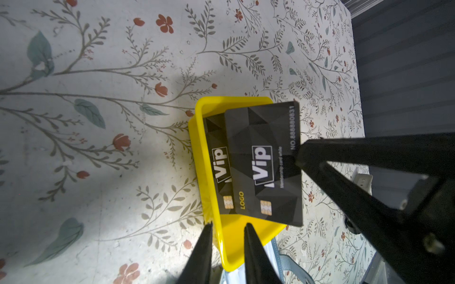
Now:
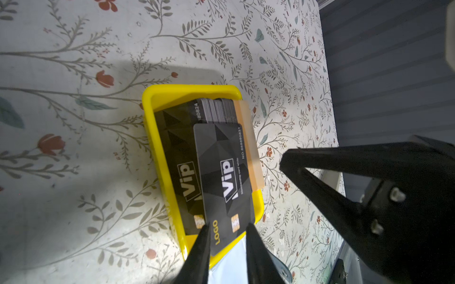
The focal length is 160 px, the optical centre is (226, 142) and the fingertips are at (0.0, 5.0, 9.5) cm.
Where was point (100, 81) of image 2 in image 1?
[158, 92]
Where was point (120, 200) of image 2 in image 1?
[167, 193]
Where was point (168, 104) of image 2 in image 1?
[210, 113]
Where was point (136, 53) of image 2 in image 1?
[185, 68]
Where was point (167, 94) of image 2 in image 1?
[213, 104]
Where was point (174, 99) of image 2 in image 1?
[217, 109]
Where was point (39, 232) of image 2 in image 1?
[109, 213]
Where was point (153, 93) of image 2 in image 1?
[204, 102]
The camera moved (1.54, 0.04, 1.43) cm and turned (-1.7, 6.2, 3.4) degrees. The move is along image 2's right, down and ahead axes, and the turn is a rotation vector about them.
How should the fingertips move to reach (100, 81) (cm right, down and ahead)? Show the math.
Same point in image 1: (158, 92)
Lens distortion: small
Without the rotation = (158, 92) rotated by (1.7, -6.2, -3.4) degrees = (132, 89)
Parallax in x = 132 - 100 = 32 px
Pixels from centre = 132 - 226 = -94 px
Depth = (focal length · move right - pixels from centre · move ahead) / parallax = (160 · 1.54 - (-94) · 1.43) / 32 = (246.4 - (-134.42)) / 32 = 380.82 / 32 = 11.9 cm
Right of the camera ≈ -9.4 cm
Down from the camera ≈ -4.2 cm
Offset = (right, down, depth) - fingertips = (-9.4, -4.2, 11.9) - (0.0, 5.0, 9.5) = (-9.4, -9.2, 2.4) cm
Between the fingers? no
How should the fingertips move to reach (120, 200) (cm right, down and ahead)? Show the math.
Same point in image 1: (167, 193)
Lens distortion: small
Without the rotation = (167, 193) rotated by (1.7, -6.2, -3.4) degrees = (150, 194)
Parallax in x = 150 - 120 = 30 px
Pixels from centre = 150 - 226 = -76 px
Depth = (focal length · move right - pixels from centre · move ahead) / parallax = (160 · 1.54 - (-76) · 1.43) / 30 = (246.4 - (-108.68)) / 30 = 355.08 / 30 = 11.8 cm
Right of the camera ≈ -7.9 cm
Down from the camera ≈ 4.1 cm
Offset = (right, down, depth) - fingertips = (-7.9, 4.1, 11.8) - (0.0, 5.0, 9.5) = (-7.9, -0.9, 2.3) cm
Between the fingers? no
